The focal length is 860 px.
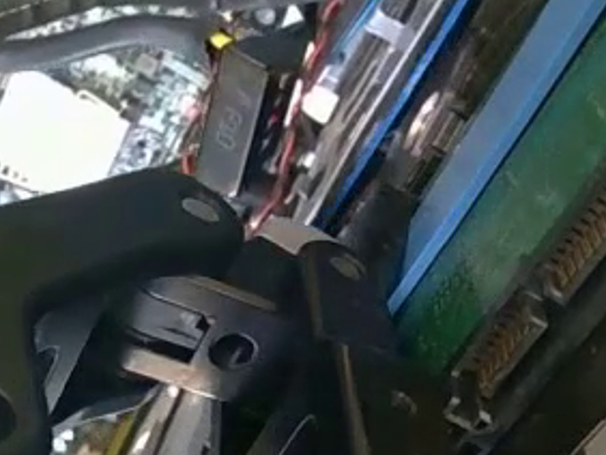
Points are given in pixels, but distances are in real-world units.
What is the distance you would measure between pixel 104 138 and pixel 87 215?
0.246 meters

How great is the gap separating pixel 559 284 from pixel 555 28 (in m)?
0.040

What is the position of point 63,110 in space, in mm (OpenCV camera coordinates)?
(-89, -43, 337)

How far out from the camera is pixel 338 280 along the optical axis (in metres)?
0.116

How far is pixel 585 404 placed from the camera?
0.329 ft

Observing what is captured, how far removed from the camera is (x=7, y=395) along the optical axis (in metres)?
0.074

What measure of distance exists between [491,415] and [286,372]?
2.7 cm

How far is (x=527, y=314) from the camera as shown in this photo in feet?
0.330

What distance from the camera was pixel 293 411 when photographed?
9.9cm

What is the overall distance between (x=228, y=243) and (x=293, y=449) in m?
0.030

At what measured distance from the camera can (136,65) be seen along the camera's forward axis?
1.076 ft

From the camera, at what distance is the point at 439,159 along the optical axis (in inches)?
5.76

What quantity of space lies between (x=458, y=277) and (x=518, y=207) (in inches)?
0.54

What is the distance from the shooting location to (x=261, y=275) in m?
0.115

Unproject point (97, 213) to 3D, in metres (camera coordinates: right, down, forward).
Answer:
(-0.023, -0.001, 0.103)

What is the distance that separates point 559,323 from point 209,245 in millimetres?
44

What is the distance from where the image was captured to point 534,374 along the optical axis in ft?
0.333

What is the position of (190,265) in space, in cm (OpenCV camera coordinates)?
(-1.3, 0.5, 10.6)
